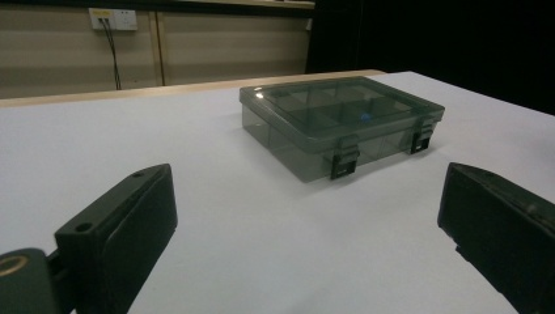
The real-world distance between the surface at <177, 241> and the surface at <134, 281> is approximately 12.0 centimetres.
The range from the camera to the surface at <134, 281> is 6.8 centimetres.
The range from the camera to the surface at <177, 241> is 18.3 centimetres.
